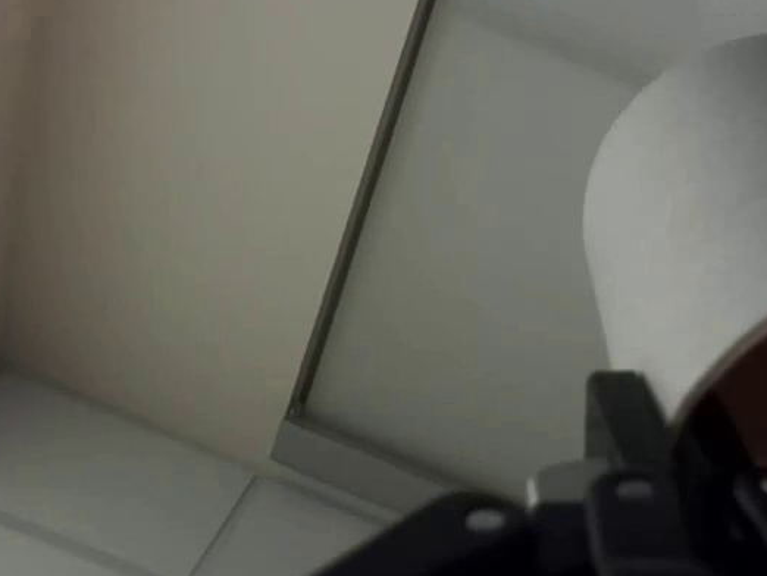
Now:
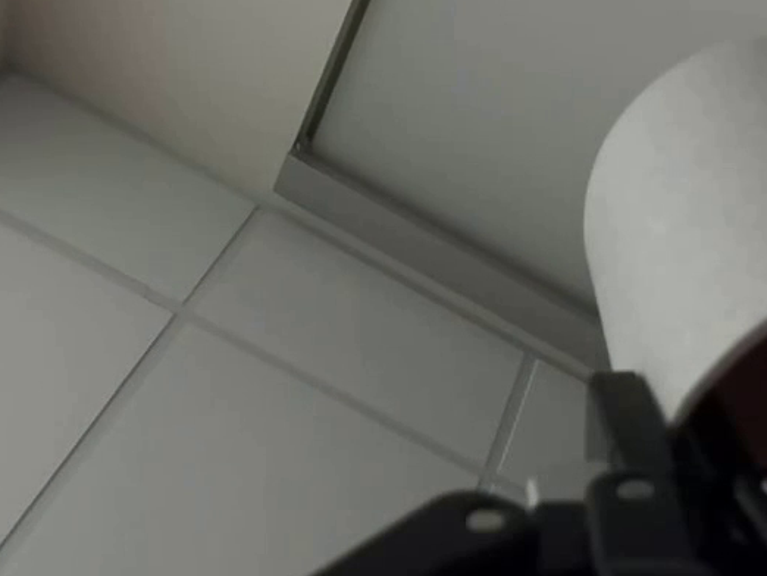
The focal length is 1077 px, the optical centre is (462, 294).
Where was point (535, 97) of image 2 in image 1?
[523, 334]
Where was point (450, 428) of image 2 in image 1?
out of view
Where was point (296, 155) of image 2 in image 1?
[290, 420]
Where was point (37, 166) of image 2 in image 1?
[30, 460]
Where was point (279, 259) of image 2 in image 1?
[282, 528]
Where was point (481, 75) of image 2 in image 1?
[467, 319]
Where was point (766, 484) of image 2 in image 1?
on the gripper
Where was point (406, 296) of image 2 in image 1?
hidden
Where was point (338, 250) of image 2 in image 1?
[342, 513]
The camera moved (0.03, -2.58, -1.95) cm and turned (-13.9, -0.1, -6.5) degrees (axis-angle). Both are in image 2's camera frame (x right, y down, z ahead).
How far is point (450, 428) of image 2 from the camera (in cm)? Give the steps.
Match in image 1: out of view, so can't triangulate
Estimated depth ≈ 162.4 cm
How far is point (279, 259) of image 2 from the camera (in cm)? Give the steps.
Match in image 1: (282, 528)
Lens distortion: small
Corrected for the turn = (282, 528) rotated by (13.9, 0.1, 6.5) degrees = (277, 242)
Disparity in y = 242 - 259 = -17 px
Pixels from centre = 242 - 294 = -52 px
Depth = (focal length * move down - pixels from centre * move ahead) / disparity = (1077 * (-2.58) - (-52) * (-1.95)) / (-17) = (-2778.66 - 101.4) / (-17) = -2880.06 / (-17) = 169.4 cm
